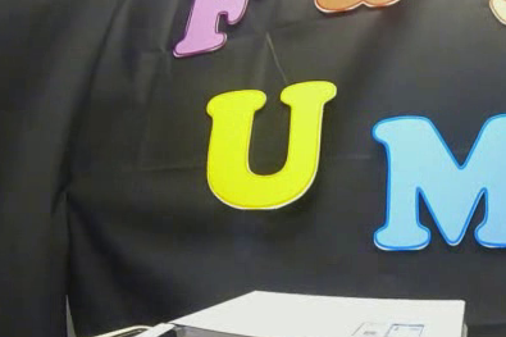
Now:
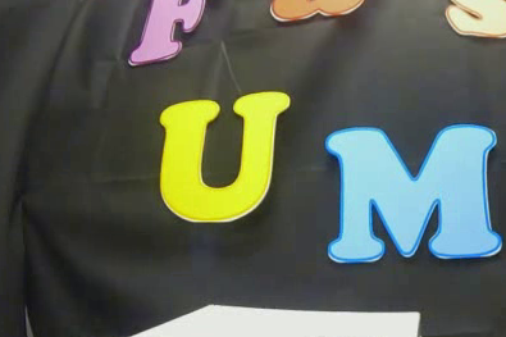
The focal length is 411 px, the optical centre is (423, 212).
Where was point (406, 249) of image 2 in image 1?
[452, 237]
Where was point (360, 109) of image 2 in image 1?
[406, 98]
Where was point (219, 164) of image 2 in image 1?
[266, 152]
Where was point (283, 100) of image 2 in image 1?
[330, 89]
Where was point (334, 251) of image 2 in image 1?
[380, 239]
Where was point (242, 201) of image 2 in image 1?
[289, 189]
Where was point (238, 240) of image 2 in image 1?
[284, 227]
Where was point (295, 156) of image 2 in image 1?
[341, 145]
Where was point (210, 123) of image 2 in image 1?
[257, 112]
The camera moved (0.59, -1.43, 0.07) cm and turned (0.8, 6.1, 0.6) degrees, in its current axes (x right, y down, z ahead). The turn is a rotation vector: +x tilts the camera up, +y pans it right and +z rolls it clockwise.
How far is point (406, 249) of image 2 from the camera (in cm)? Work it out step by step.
In image 1: (452, 237)
Lens distortion: too large to triangulate
Estimated depth ≈ 81.5 cm
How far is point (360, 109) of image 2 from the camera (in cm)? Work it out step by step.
In image 1: (406, 98)
Lens distortion: too large to triangulate
Estimated depth ≈ 85.6 cm
